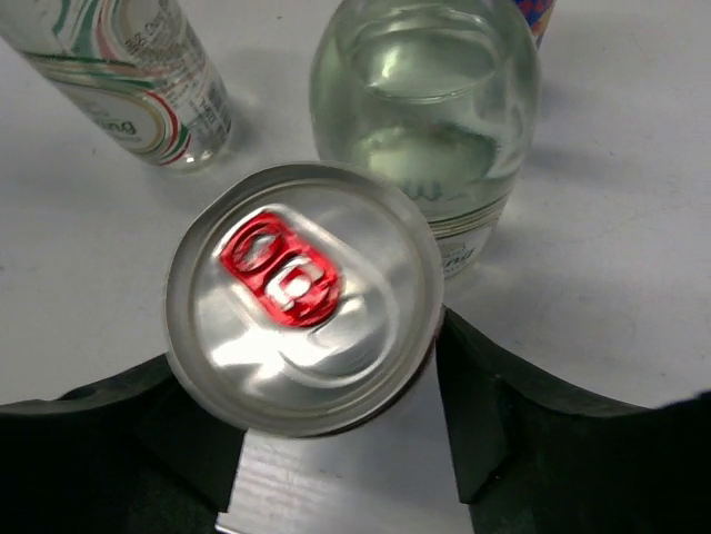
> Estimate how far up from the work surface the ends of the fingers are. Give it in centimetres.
6 centimetres
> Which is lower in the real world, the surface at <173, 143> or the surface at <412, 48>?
the surface at <173, 143>
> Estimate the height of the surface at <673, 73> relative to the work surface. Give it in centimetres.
0 centimetres
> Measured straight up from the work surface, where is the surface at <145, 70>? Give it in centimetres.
8 centimetres
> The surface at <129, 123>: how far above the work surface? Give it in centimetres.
5 centimetres
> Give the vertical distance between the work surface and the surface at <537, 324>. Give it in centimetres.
0 centimetres
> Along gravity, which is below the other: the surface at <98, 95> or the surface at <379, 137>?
the surface at <98, 95>
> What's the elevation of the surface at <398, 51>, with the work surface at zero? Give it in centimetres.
13 centimetres
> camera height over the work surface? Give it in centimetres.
21 centimetres
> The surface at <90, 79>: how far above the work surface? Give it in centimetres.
8 centimetres
